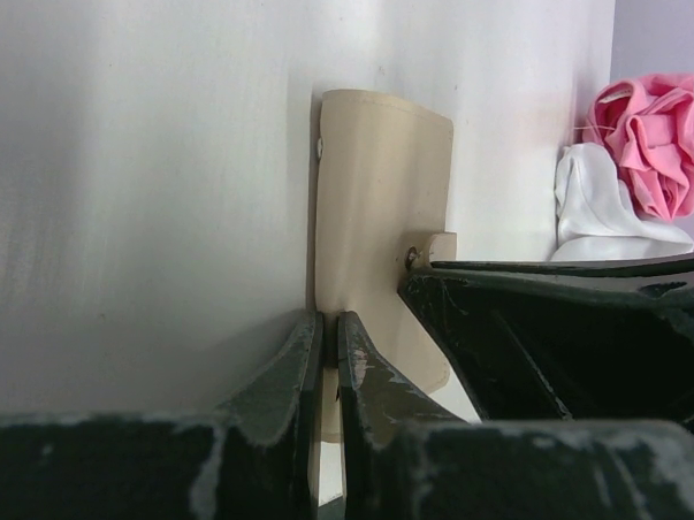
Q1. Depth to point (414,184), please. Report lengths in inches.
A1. approx. 6.6 in

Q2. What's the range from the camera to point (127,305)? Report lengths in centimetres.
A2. approx. 9.9 cm

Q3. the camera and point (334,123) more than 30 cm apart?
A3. no

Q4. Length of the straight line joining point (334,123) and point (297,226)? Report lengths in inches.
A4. approx. 1.3 in

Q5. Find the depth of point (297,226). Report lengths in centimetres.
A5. approx. 14.2 cm

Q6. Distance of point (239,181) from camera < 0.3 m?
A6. yes

